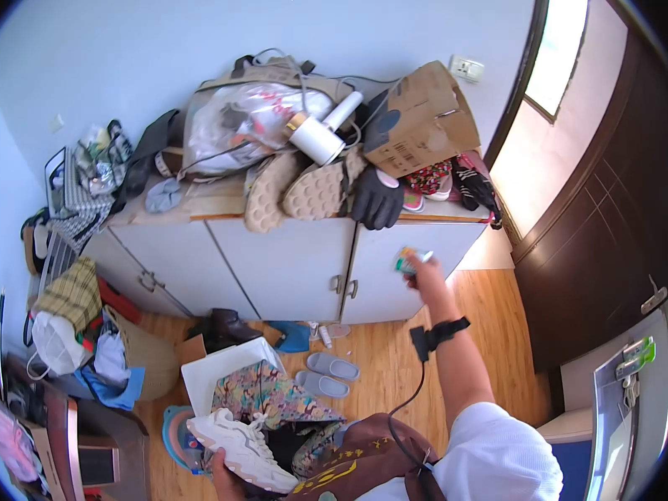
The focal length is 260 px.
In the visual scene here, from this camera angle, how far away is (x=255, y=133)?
506mm

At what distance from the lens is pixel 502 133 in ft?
2.278

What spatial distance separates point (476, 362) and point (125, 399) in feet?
3.849

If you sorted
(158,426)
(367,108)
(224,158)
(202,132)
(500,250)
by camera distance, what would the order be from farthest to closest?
(500,250) > (158,426) > (367,108) > (224,158) > (202,132)

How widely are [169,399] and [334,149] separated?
1.388 metres

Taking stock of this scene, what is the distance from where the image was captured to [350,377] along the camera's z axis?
1126 mm

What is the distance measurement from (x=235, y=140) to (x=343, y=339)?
1.067m

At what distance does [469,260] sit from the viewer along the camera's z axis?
5.015 ft

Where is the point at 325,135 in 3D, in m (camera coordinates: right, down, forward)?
(-0.018, -0.260, 0.538)

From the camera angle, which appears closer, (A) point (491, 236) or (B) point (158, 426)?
(B) point (158, 426)

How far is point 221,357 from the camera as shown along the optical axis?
0.879 meters

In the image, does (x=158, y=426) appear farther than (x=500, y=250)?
No

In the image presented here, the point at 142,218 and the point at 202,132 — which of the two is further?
the point at 142,218

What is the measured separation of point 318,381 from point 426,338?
32.25 inches

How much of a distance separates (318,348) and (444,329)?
927 millimetres

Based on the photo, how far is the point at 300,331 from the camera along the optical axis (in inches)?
48.17

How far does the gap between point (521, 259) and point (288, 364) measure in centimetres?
162.1

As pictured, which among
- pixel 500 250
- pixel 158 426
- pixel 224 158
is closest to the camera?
pixel 224 158

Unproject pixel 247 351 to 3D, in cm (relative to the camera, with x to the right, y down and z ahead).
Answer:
(-33.2, 39.0, 89.5)

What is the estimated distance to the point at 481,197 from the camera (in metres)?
0.606

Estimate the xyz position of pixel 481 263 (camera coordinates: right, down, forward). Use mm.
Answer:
(987, 87, 1504)

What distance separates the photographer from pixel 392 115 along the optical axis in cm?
53.5

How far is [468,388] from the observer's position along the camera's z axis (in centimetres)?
32.1
